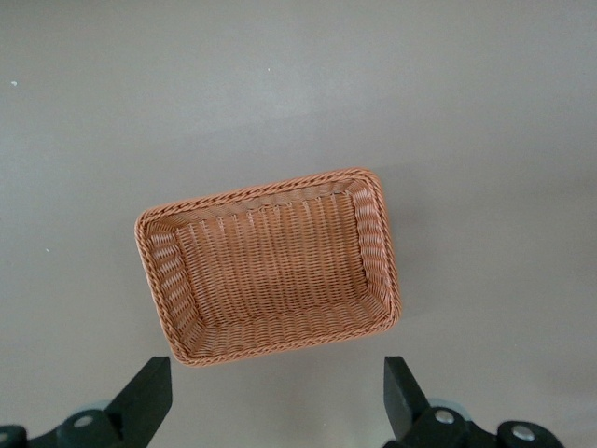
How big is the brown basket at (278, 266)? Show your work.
Actual size ≈ 34.1 cm
Opposite edges: (152, 291), (391, 245)
Size in pixels = √((391 − 152)² + (291 − 245)²) = 243 px
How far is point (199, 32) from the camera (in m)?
0.500
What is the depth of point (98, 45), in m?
0.500
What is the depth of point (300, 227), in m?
0.553
